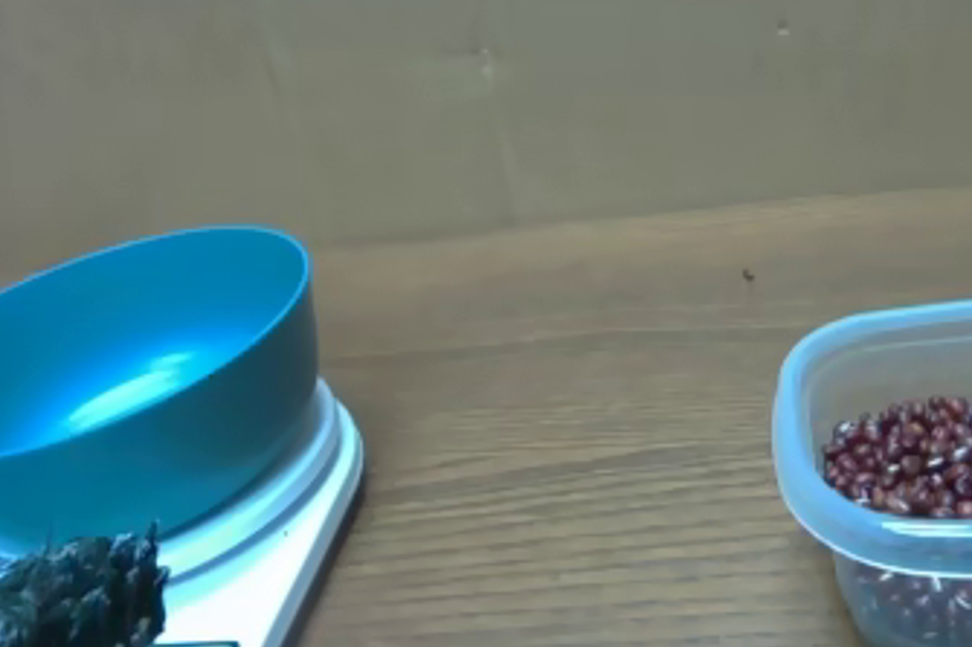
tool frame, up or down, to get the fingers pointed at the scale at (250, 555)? down
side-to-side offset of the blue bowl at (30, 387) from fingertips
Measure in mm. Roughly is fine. 261 mm left
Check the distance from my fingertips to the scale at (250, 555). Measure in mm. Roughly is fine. 303 mm
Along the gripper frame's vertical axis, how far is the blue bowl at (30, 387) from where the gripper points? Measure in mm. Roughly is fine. 158 mm down
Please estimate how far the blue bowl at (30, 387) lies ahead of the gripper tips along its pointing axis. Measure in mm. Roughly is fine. 275 mm
